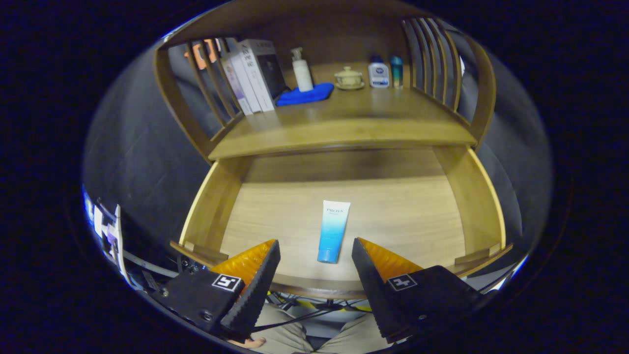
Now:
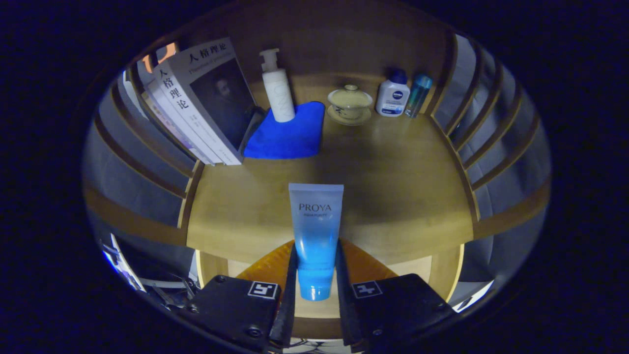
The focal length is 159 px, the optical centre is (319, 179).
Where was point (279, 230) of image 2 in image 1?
[295, 126]
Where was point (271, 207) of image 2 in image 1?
[292, 119]
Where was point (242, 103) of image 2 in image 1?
[279, 79]
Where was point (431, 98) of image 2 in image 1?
[409, 74]
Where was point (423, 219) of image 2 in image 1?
[410, 120]
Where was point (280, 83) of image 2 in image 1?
[303, 67]
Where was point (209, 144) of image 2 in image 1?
[256, 91]
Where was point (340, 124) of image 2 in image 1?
[344, 91]
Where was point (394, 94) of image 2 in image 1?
[377, 70]
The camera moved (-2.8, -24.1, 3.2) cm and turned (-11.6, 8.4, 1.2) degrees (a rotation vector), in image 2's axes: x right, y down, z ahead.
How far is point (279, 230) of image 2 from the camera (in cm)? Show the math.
Same point in image 1: (295, 126)
Lens distortion: too large to triangulate
Depth ≈ 20.3 cm
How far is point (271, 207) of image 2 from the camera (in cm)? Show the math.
Same point in image 1: (292, 119)
Lens distortion: too large to triangulate
Depth ≈ 22.1 cm
